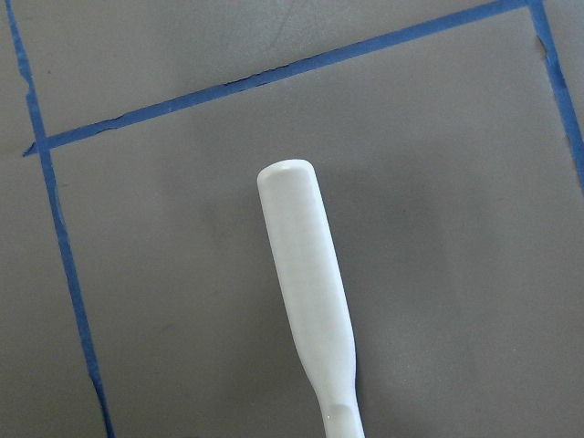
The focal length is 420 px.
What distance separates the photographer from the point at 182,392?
0.340 m

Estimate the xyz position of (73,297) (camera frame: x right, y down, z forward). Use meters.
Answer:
(-0.183, 0.066, 0.351)

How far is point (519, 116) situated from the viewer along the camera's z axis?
31.5 centimetres

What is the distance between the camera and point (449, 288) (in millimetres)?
319

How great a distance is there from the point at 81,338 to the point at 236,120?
0.220 meters

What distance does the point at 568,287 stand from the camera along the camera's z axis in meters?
0.310

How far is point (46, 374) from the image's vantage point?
0.352 metres

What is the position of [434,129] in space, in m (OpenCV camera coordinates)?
(0.108, -0.067, 0.321)

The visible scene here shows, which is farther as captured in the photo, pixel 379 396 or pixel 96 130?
pixel 96 130

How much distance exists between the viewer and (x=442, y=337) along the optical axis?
1.047 feet

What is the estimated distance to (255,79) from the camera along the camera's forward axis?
336mm

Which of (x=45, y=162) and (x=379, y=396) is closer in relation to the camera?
(x=379, y=396)

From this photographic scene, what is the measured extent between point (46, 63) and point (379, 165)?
0.954 ft

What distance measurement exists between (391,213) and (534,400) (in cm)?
17.4

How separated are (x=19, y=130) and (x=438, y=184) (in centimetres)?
34.7

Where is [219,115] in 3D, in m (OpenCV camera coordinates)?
(-0.059, -0.082, 0.339)

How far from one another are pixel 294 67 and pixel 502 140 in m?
0.168

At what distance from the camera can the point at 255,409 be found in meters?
0.334

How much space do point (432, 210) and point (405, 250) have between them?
3.7 cm

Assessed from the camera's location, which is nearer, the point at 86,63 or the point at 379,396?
the point at 379,396

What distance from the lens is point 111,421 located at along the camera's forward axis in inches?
13.63
